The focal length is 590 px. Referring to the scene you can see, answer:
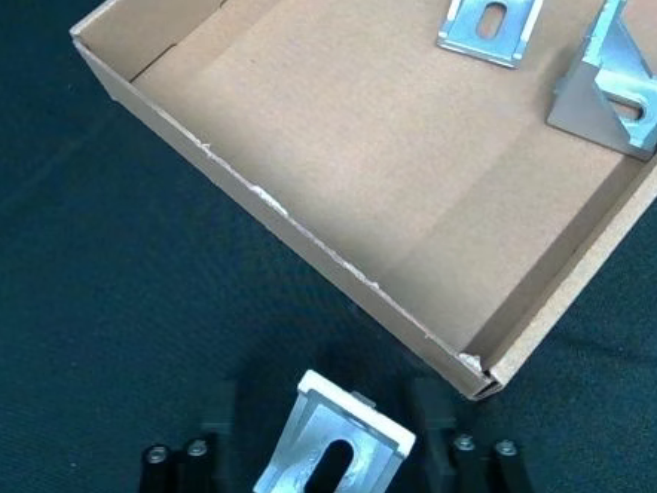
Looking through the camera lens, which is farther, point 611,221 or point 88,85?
point 88,85

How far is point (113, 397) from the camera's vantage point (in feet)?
0.681

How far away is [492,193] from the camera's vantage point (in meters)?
0.230

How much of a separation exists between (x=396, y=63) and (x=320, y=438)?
0.517ft

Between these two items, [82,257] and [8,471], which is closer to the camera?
[8,471]

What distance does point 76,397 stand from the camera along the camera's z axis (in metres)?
0.208

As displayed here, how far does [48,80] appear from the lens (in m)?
0.261

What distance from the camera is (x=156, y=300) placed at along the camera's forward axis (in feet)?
0.723

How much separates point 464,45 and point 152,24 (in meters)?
0.134

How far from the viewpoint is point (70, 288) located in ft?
0.732

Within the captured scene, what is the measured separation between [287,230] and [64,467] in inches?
4.44

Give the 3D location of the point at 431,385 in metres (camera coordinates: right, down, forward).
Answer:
(0.031, 0.041, 0.180)

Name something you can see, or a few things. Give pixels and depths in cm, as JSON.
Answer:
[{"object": "box", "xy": [241, 187], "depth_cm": 20.2}, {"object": "angle iron", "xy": [326, 469], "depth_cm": 19.5}]

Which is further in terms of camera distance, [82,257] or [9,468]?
[82,257]

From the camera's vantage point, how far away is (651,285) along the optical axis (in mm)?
217

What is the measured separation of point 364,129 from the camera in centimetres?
24.2

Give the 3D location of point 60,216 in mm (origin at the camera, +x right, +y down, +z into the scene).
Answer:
(-112, -13, 235)

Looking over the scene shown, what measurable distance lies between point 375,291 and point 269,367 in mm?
55
